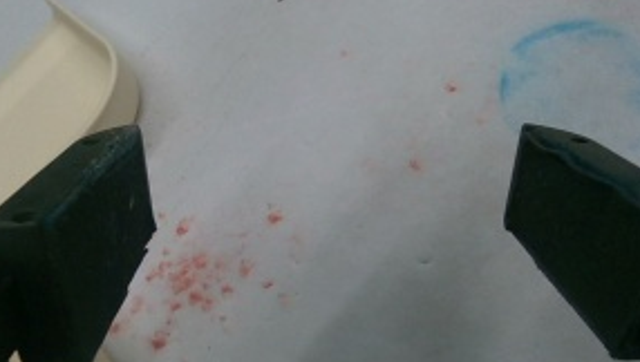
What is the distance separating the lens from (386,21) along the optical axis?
0.577 feet

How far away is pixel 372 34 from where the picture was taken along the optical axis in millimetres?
175

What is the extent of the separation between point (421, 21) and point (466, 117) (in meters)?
0.044

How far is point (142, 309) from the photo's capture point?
0.150 meters

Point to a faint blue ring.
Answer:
(596,83)

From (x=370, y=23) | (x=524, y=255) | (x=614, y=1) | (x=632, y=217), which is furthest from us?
(x=370, y=23)

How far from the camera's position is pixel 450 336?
0.400ft

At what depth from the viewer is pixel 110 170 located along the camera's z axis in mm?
87

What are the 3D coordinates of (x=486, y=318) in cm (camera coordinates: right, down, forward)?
(4.1, 3.4, 12.1)

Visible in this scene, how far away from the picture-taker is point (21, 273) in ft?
0.225

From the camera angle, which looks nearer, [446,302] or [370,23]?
[446,302]

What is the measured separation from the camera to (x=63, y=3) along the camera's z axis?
245 mm

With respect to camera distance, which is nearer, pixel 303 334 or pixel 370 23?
pixel 303 334

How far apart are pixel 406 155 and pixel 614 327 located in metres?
0.081

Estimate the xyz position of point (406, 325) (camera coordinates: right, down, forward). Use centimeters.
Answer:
(2.2, 3.7, 12.6)

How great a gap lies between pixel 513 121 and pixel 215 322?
10.5cm

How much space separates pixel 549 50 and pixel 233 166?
10.7 cm

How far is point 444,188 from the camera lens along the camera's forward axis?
0.140 meters
